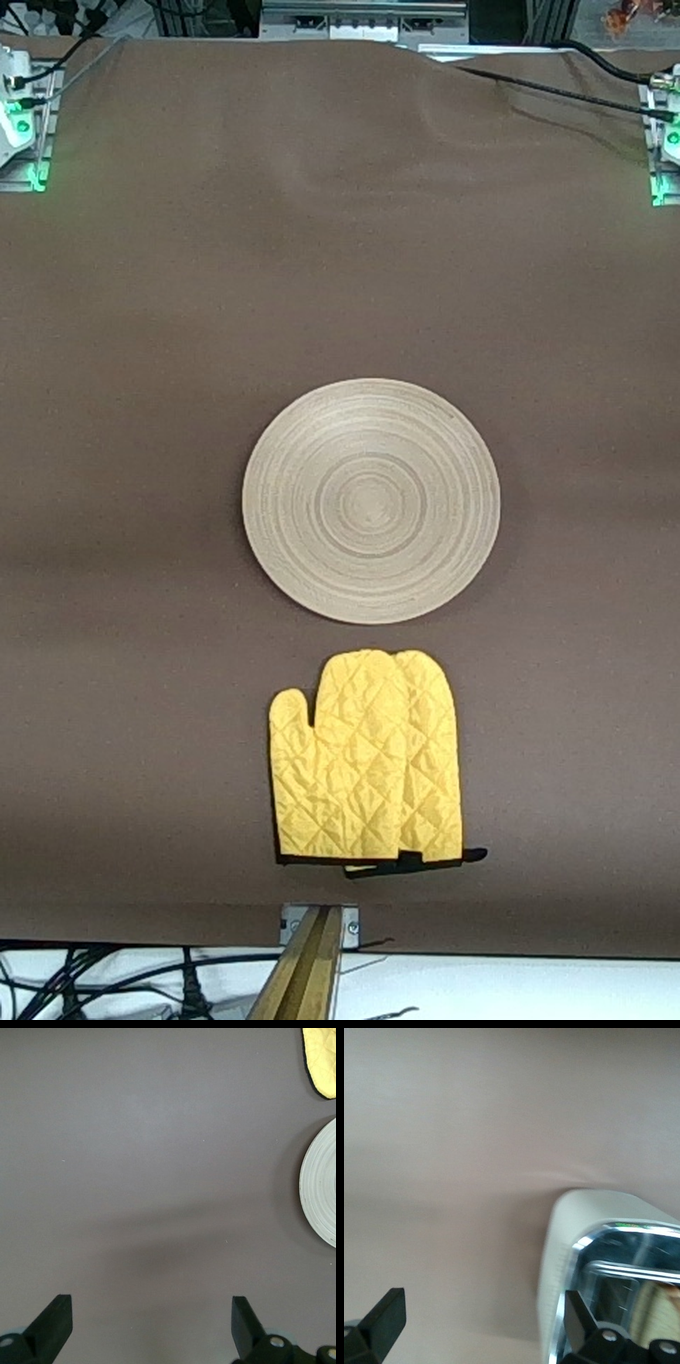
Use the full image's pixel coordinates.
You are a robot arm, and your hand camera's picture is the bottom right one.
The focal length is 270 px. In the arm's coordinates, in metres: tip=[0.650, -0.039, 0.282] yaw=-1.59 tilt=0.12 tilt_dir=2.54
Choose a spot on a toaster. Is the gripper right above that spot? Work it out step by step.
Toaster: pixel (567, 1239)
Going straight down, the gripper lands at: (508, 1197)
Offset right in the picture ≈ 0.071 m
Offset up in the picture ≈ -0.017 m
Picture right, in the arm's axes = (cos(yaw), sin(yaw)) = (cos(-1.59), sin(-1.59)) = (-0.019, -1.000)
Picture up, in the arm's axes = (-sin(yaw), cos(yaw)) = (1.000, -0.019)
Move = offset right × picture right + offset up × picture up = 0.071 × (-0.019, -1.000) + (-0.017) × (1.000, -0.019) = (-0.018, -0.071) m
Goal = tip + move = (0.650, -0.039) + (-0.018, -0.071) = (0.632, -0.110) m
Distance to move = √((-0.018)² + (-0.071)²) = 0.073 m
Lined up (within 0.02 m)? 0.073 ≥ 0.02, so no
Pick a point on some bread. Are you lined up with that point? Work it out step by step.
Bread: pixel (671, 1318)
Going straight down, the gripper lands at: (508, 1197)
Offset right in the picture ≈ 0.161 m
Offset up in the picture ≈ -0.074 m
Picture right, in the arm's axes = (cos(yaw), sin(yaw)) = (cos(-1.59), sin(-1.59)) = (-0.019, -1.000)
Picture up, in the arm's axes = (-sin(yaw), cos(yaw)) = (1.000, -0.019)
Move = offset right × picture right + offset up × picture up = 0.161 × (-0.019, -1.000) + (-0.074) × (1.000, -0.019) = (-0.077, -0.160) m
Goal = tip + move = (0.650, -0.039) + (-0.077, -0.160) = (0.573, -0.199) m
Distance to move = √((-0.077)² + (-0.160)²) = 0.178 m
Lined up (within 0.02 m)? 0.178 ≥ 0.02, so no
